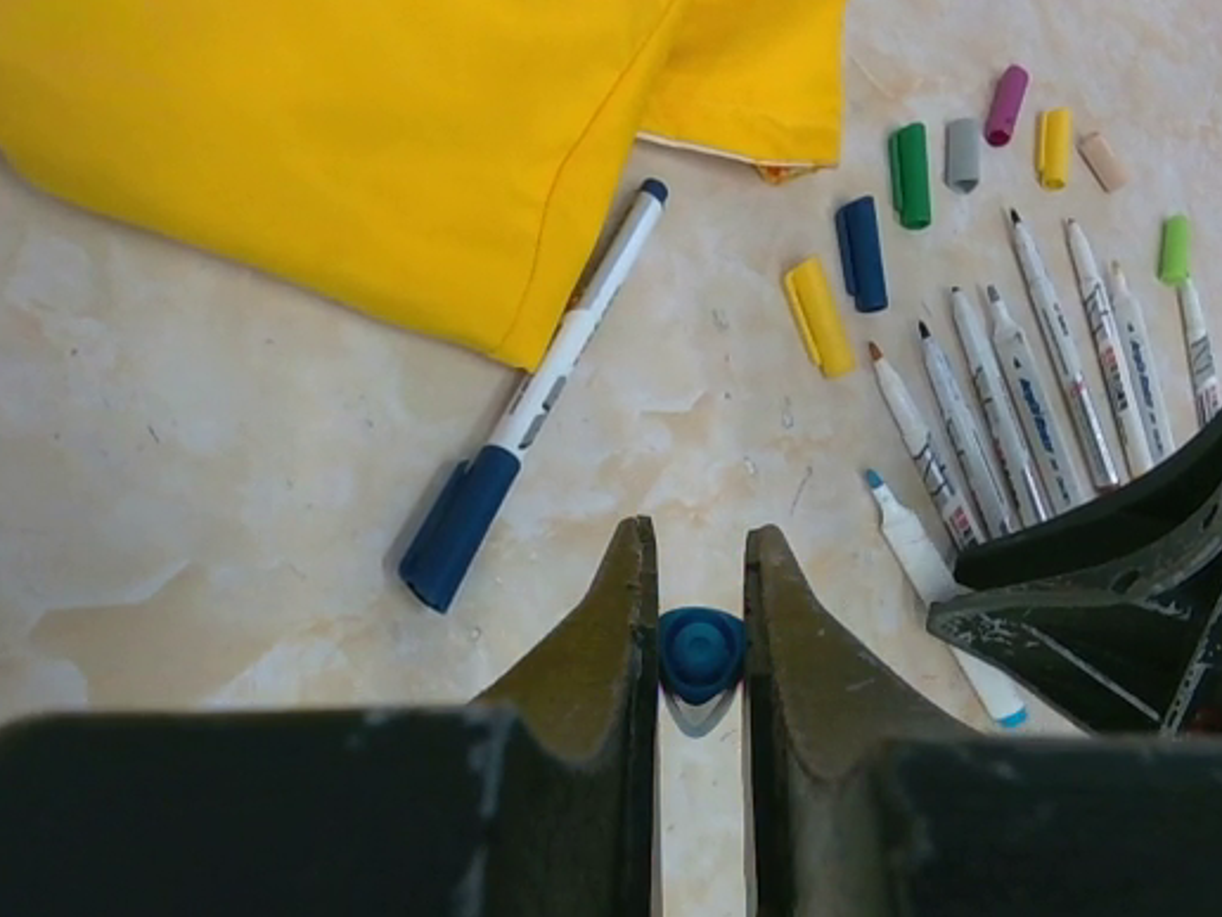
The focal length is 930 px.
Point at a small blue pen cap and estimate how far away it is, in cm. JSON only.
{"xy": [860, 216], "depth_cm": 33.1}
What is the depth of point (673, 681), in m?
0.12
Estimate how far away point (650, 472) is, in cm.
26.8
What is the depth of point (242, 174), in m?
0.19
